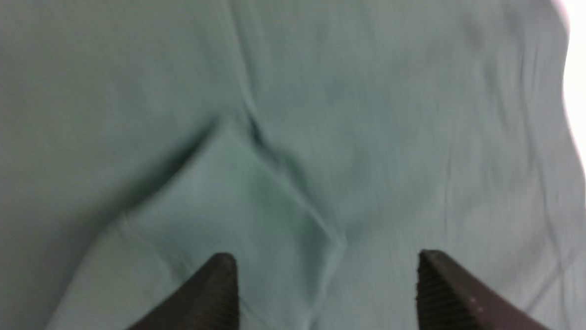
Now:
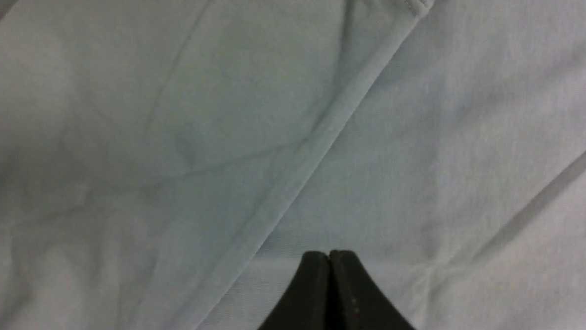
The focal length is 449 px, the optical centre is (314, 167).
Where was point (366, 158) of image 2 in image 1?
out of view
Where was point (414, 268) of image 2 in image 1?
out of view
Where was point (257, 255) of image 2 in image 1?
out of view
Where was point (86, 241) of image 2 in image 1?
out of view
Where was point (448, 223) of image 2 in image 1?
out of view
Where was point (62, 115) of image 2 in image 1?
out of view
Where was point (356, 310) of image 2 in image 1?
on the gripper
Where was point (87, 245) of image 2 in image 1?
out of view
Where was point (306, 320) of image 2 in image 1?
on the gripper
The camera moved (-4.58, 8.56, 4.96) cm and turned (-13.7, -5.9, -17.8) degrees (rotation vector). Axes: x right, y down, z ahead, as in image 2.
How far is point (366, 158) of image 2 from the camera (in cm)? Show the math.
Match in image 1: out of view, so can't triangulate
Estimated depth ≈ 20.7 cm
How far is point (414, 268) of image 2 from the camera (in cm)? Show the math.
Match in image 1: out of view, so can't triangulate
Estimated depth ≈ 21.9 cm
